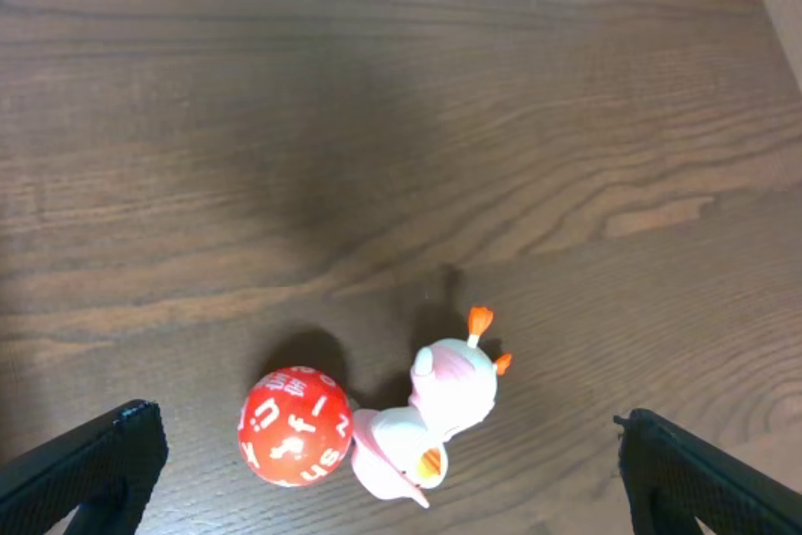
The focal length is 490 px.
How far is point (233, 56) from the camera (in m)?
0.352
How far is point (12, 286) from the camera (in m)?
0.288
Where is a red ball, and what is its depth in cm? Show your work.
Pixel: (294, 428)
Opposite edges: (294, 366), (294, 484)
Size in pixels = 484 − 366 = 118 px
Actual size ≈ 6.1 cm
Depth = focal length × actual size / size in pixels = 490 × 6.1 / 118 = 25.3 cm
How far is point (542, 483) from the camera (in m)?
0.335
